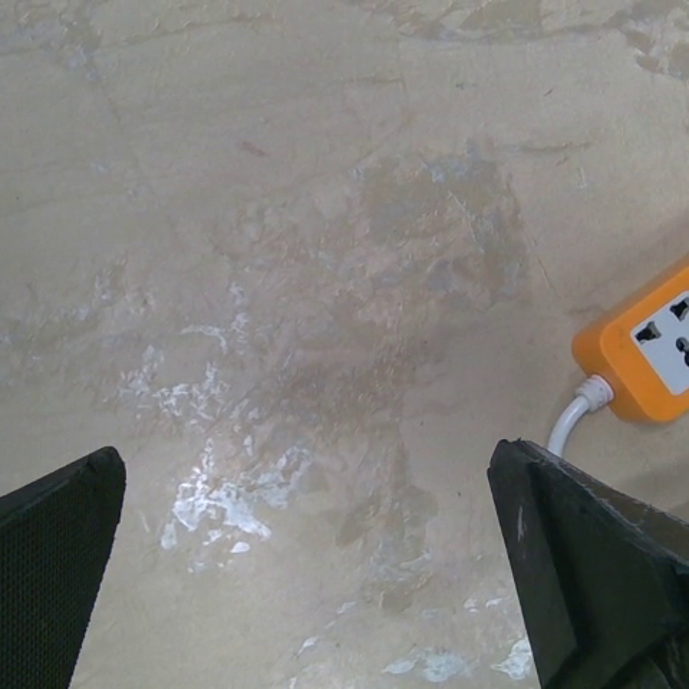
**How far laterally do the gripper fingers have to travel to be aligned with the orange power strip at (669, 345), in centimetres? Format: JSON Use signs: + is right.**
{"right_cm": 14.3}

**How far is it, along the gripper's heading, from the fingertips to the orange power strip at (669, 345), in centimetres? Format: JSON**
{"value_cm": 9.4}

